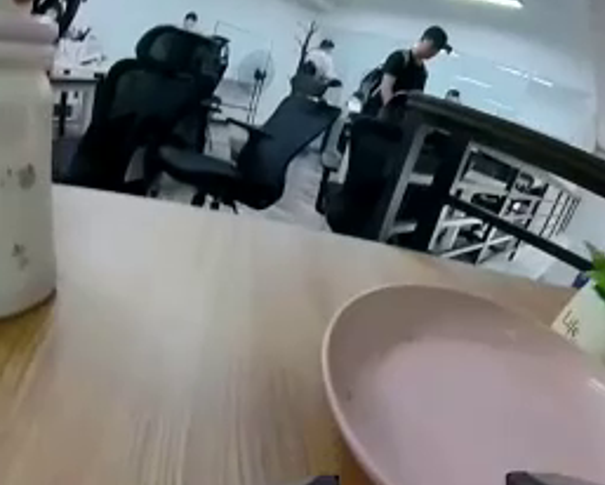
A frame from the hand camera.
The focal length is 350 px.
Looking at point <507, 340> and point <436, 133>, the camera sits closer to point <507, 340>.
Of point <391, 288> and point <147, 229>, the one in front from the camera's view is point <391, 288>.
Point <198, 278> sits 0.293m from the camera.
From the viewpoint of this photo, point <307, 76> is 2.059m away.
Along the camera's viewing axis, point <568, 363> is 0.228m out.
